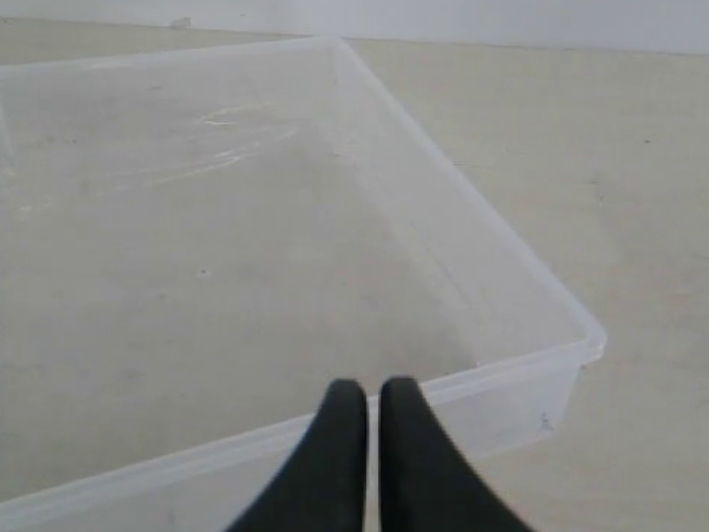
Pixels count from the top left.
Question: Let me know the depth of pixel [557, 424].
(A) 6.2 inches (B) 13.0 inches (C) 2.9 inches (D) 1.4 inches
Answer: B

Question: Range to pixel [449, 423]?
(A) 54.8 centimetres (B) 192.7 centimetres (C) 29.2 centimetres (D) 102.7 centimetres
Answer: C

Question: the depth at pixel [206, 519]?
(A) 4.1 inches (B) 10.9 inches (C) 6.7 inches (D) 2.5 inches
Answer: B

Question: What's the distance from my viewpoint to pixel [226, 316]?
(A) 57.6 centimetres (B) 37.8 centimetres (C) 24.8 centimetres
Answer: B

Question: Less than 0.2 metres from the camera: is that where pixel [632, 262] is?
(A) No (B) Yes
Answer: A

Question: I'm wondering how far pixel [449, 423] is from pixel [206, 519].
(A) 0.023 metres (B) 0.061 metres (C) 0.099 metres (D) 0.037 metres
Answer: C

